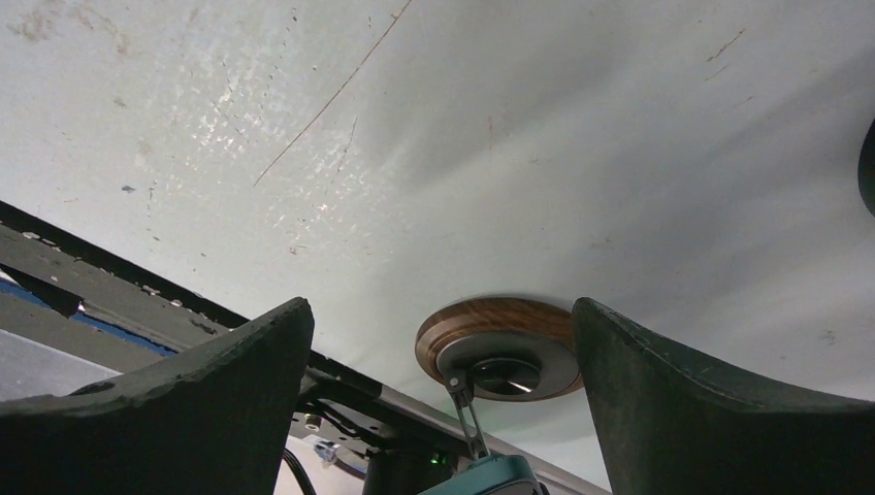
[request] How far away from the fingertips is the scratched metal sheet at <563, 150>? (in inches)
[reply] 2.5
